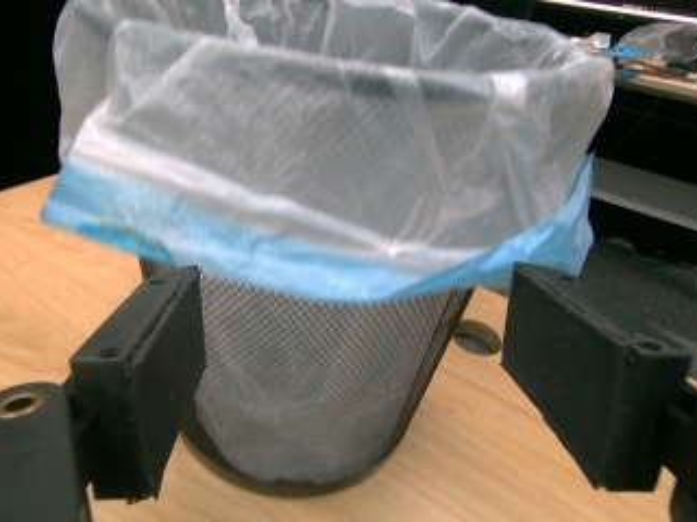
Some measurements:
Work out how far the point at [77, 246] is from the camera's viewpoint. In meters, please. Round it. 0.47
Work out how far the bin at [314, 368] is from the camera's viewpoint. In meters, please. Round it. 0.23
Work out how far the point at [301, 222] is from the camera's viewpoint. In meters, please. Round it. 0.14
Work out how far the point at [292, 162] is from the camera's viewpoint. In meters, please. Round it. 0.14
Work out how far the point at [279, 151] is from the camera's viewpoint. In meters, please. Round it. 0.14
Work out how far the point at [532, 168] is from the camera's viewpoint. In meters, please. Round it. 0.15
